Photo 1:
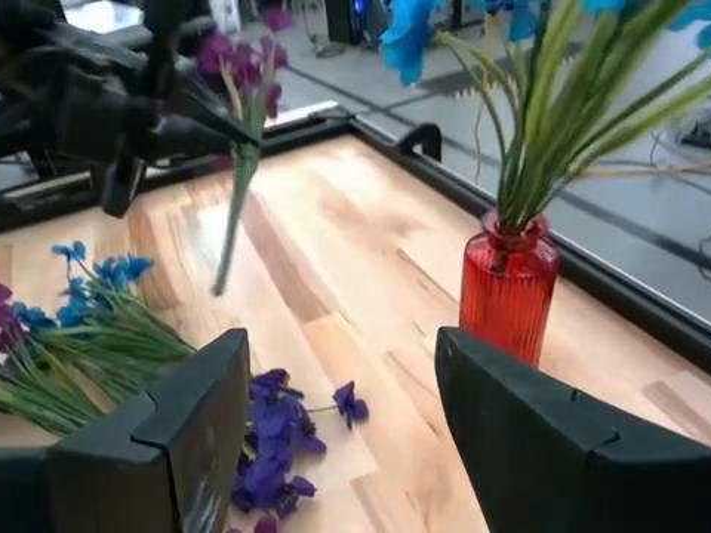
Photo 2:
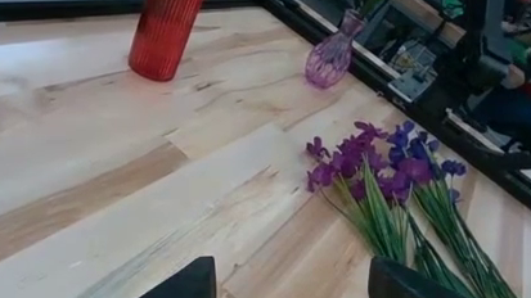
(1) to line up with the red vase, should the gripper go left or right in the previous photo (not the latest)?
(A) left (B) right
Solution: B
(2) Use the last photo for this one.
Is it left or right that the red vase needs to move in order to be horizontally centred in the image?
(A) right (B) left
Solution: A
